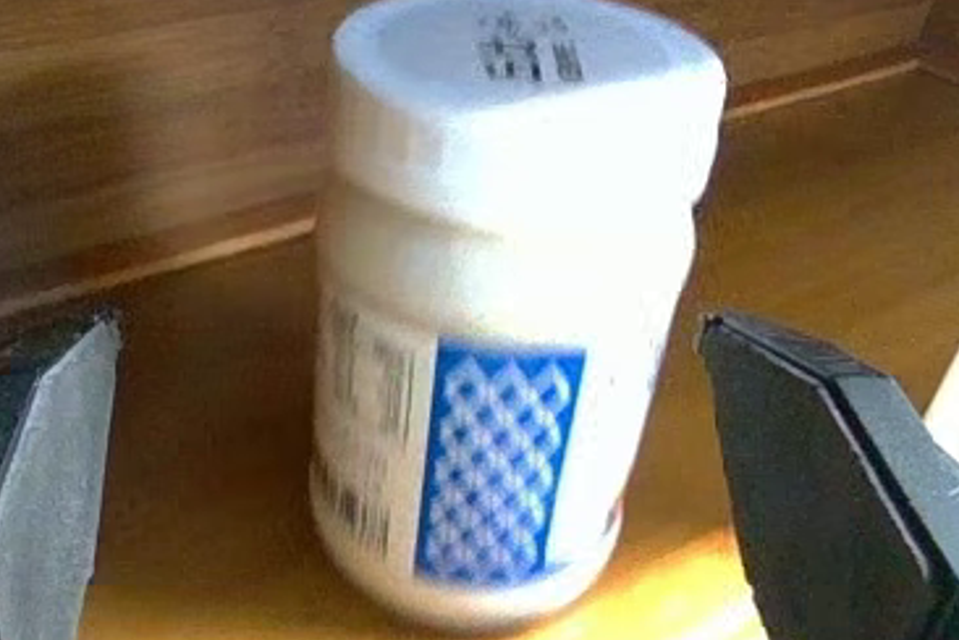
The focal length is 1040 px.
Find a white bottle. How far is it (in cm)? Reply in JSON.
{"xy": [522, 132], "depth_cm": 13.9}
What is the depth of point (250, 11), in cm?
25.5
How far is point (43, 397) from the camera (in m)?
0.090
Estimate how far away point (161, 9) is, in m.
0.243
